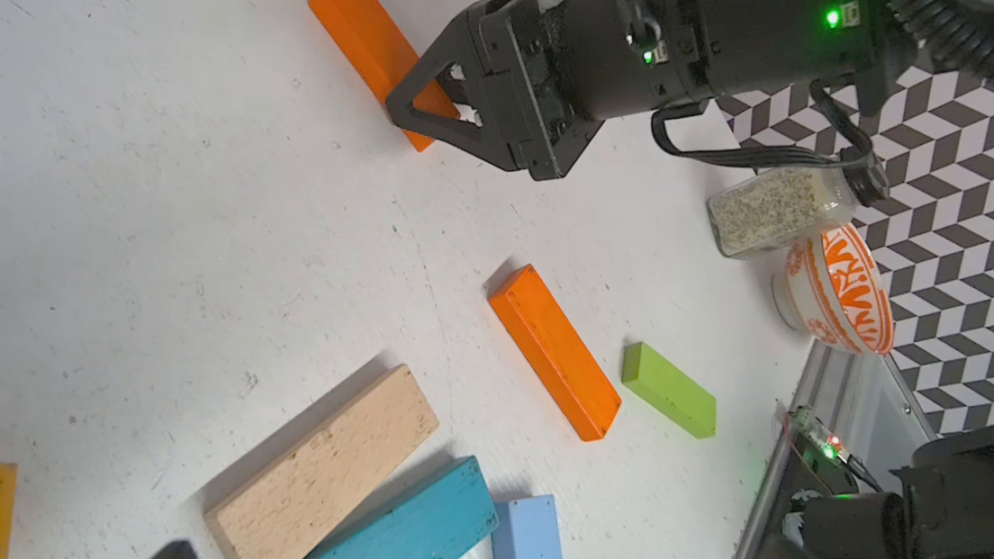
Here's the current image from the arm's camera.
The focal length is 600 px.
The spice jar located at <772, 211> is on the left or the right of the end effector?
right

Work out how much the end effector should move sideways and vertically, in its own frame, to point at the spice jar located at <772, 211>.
right 239 mm, down 116 mm

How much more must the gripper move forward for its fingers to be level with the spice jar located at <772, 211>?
335 mm

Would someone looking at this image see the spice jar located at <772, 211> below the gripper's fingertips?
no

